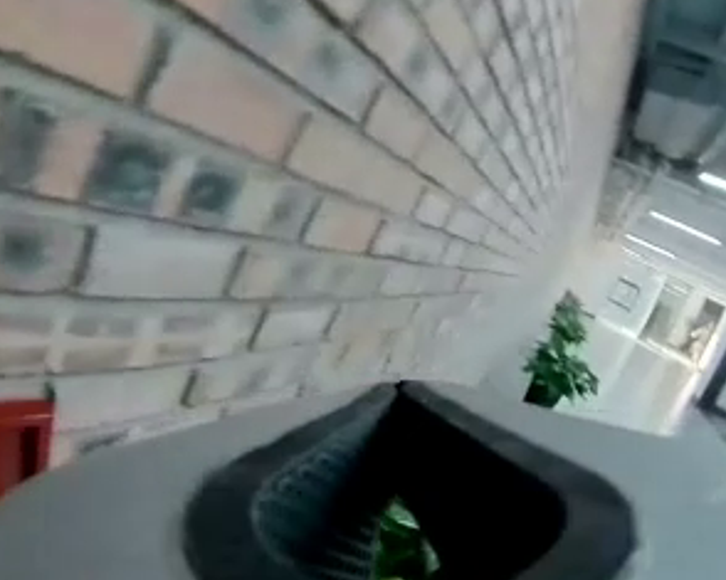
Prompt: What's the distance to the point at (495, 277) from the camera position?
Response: 1135 millimetres or so.

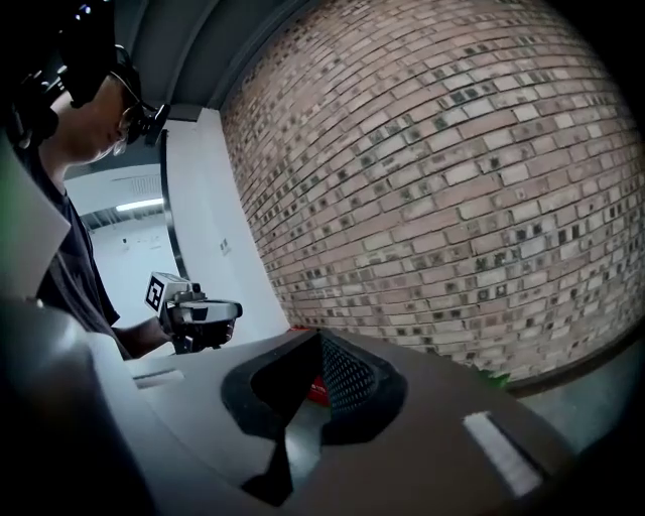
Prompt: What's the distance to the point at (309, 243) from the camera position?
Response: 786 millimetres or so.

